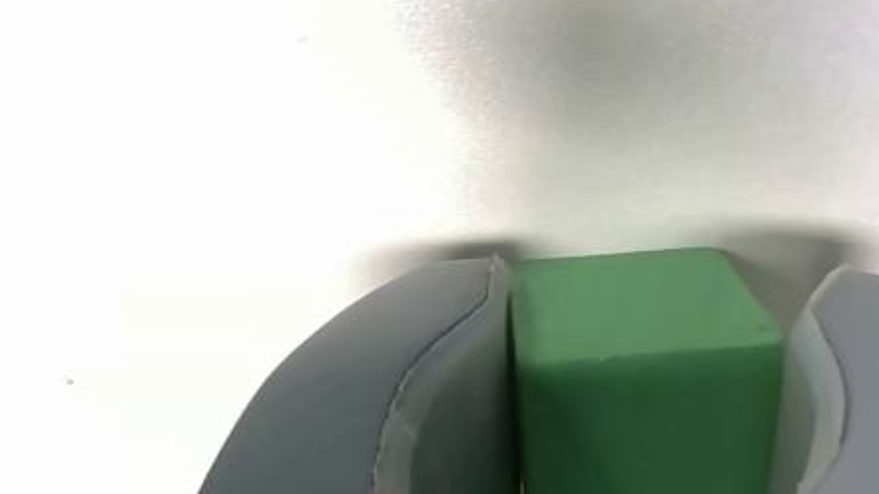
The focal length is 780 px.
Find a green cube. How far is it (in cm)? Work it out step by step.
Position in the image: (648, 353)
Opposite edges: (520, 415), (777, 396)
Apparent span = sqrt((777 - 520)^2 + (415 - 396)^2) = 258 px
Actual span ≈ 3.7 cm
Depth = focal length * actual span / apparent span = 780 * 3.7 / 258 = 11.2 cm
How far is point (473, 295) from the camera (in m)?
0.111
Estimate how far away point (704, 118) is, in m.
0.137
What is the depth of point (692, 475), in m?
0.117
